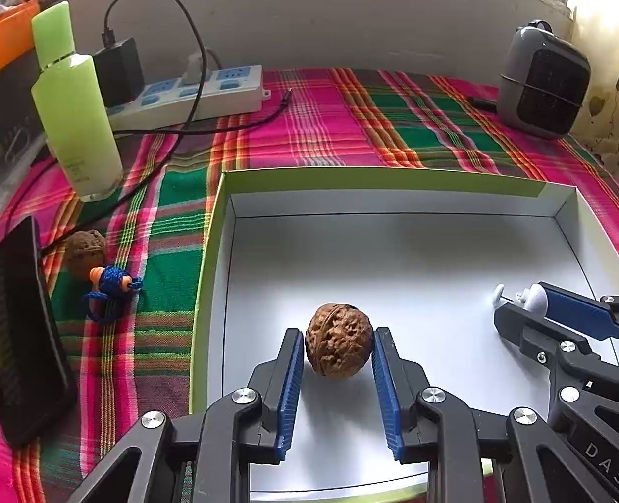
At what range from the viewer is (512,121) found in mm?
271

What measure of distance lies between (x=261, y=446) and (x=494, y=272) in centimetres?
15.5

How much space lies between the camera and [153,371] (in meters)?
0.12

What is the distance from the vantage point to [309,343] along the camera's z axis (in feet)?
0.37

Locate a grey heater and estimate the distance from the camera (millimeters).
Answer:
(547, 77), 215 millimeters

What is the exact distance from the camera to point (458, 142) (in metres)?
0.25

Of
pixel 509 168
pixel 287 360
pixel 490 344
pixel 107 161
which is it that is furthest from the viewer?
pixel 509 168

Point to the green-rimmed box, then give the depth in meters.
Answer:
(211, 270), 0.126 meters

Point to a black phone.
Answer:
(20, 334)

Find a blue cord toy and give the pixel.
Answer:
[112,287]

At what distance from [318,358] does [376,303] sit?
48 mm

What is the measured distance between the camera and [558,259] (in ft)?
0.52

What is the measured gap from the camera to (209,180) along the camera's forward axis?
19.9 centimetres

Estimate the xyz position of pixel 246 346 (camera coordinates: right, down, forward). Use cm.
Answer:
(-2.9, 4.2, 13.1)

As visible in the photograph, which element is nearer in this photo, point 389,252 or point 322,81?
point 389,252

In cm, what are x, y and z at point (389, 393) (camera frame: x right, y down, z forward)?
(2.2, 4.0, 7.7)

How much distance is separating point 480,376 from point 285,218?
0.13m

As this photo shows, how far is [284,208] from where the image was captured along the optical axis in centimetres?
17.0

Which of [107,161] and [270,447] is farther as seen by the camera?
[107,161]

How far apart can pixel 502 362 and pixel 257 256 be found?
0.453ft

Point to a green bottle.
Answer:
[77,112]

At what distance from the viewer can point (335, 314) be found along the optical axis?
0.11m

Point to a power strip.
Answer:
(188, 97)
